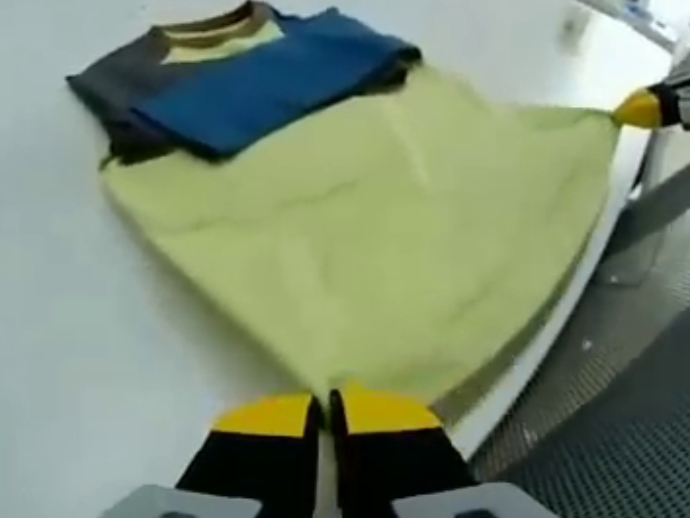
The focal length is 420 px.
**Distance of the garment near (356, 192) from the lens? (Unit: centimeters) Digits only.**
25.1

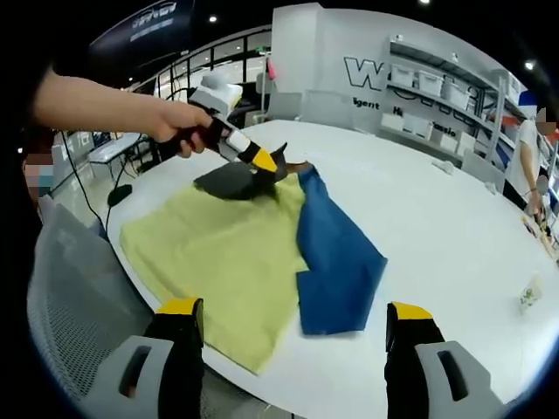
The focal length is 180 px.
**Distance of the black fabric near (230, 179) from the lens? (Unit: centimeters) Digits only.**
42.1

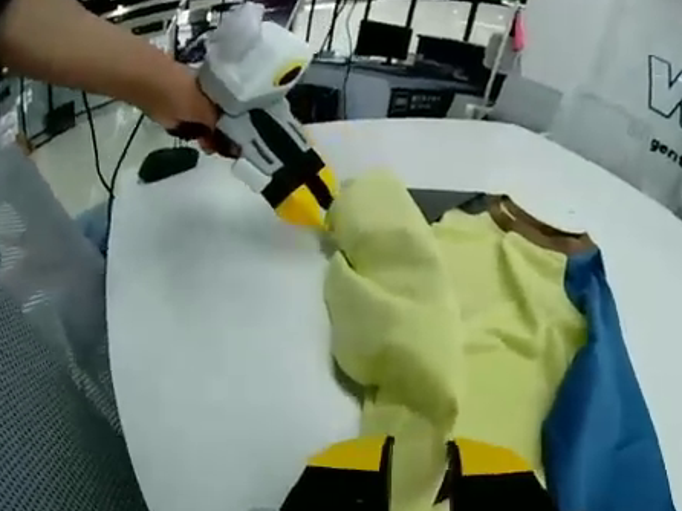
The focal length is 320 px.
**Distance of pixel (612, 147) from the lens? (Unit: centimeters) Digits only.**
102.5

